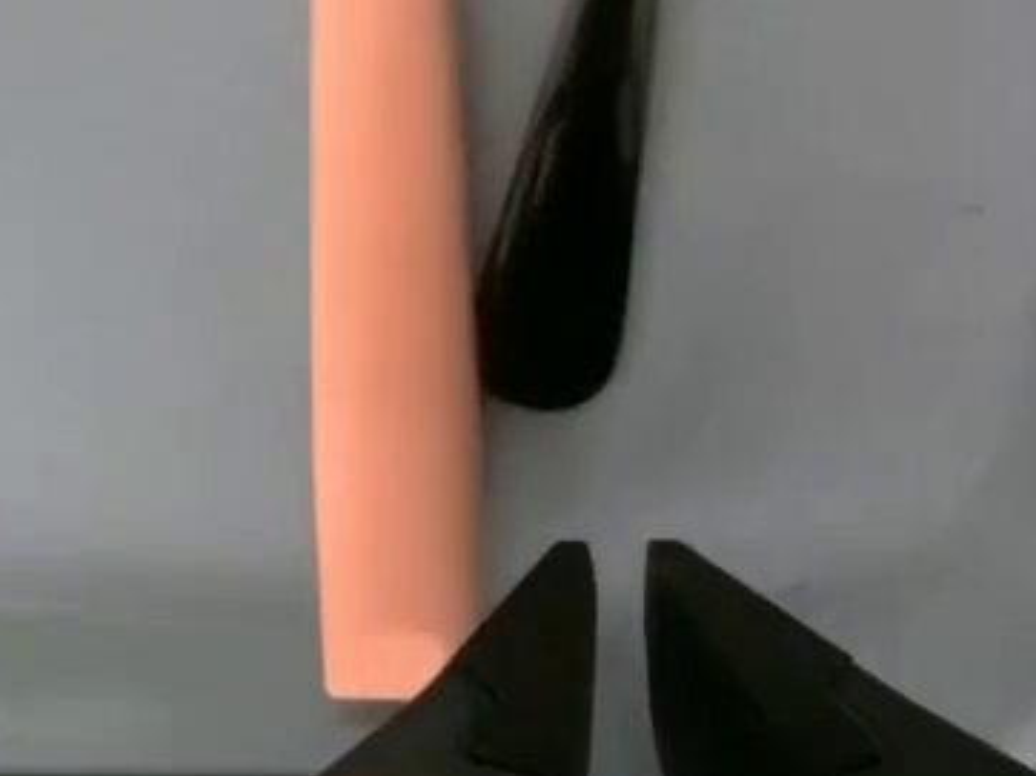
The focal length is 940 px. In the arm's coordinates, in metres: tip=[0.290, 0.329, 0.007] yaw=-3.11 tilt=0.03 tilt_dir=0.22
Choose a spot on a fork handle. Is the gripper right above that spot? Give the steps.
Fork handle: at (393, 307)
Spot straight below the gripper: (623, 550)
Offset right in the image ≈ -0.025 m
Offset up in the image ≈ 0.033 m
Image right, in the arm's axes = (cos(yaw), sin(yaw)) = (cos(-3.11), sin(-3.11)) = (-1.000, -0.032)
Image up, in the arm's axes = (-sin(yaw), cos(yaw)) = (0.032, -1.000)
Move = offset right × image right + offset up × image up = -0.025 × (-1.000, -0.032) + 0.033 × (0.032, -1.000) = (0.026, -0.032) m
New position = tip + move = (0.290, 0.329) + (0.026, -0.032) = (0.316, 0.297) m
Length of the move = √(0.026² + (-0.032)²) = 0.041 m
Lined up (within 0.02 m)? 0.041 ≥ 0.02, so no
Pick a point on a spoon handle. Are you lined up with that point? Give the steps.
Spoon handle: at (562, 247)
Spot straight below the gripper: (623, 550)
Offset right in the image ≈ -0.008 m
Offset up in the image ≈ 0.036 m
Image right, in the arm's axes = (cos(yaw), sin(yaw)) = (cos(-3.11), sin(-3.11)) = (-1.000, -0.032)
Image up, in the arm's axes = (-sin(yaw), cos(yaw)) = (0.032, -1.000)
Move = offset right × image right + offset up × image up = -0.008 × (-1.000, -0.032) + 0.036 × (0.032, -1.000) = (0.009, -0.036) m
New position = tip + move = (0.290, 0.329) + (0.009, -0.036) = (0.299, 0.293) m
Length of the move = √(0.009² + (-0.036)²) = 0.037 m
Lined up (within 0.02 m)? 0.037 ≥ 0.02, so no
